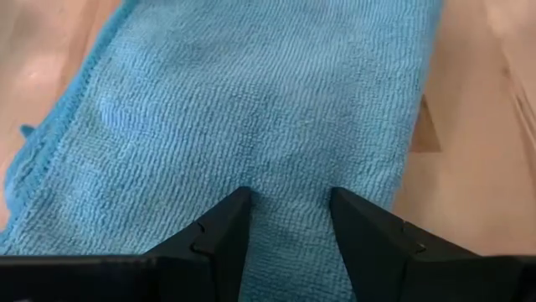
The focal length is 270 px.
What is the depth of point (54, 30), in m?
0.15
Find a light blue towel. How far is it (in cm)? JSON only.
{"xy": [231, 93], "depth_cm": 11.9}
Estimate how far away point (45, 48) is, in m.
0.14
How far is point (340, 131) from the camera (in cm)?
11.5
